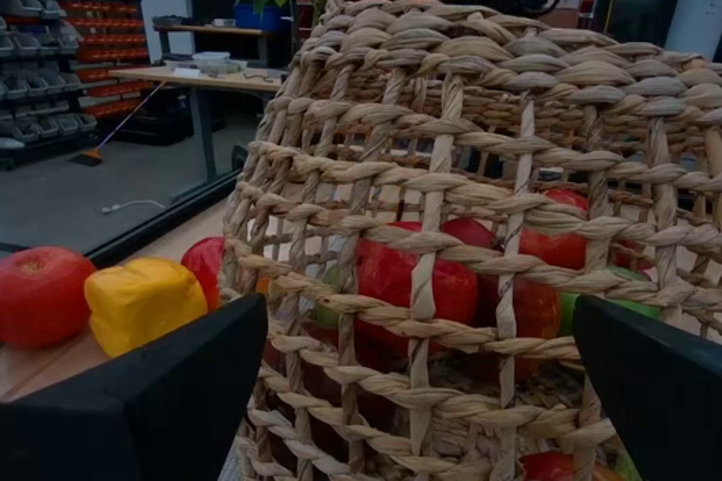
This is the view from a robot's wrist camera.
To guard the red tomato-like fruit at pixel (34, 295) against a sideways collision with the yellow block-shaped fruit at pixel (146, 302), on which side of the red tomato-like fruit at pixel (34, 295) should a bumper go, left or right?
right
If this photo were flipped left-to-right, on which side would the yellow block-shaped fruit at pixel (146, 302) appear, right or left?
right
